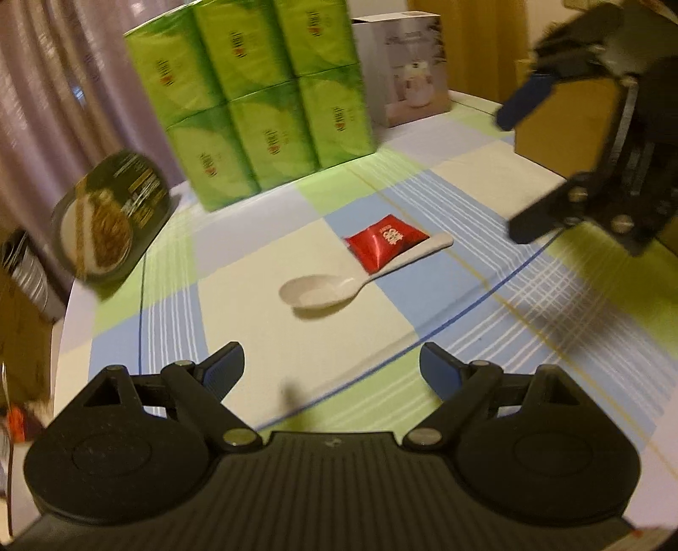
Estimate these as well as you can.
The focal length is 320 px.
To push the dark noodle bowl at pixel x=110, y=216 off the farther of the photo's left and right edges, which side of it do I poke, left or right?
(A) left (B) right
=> A
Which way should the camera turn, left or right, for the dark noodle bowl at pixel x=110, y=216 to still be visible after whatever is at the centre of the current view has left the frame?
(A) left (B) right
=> A
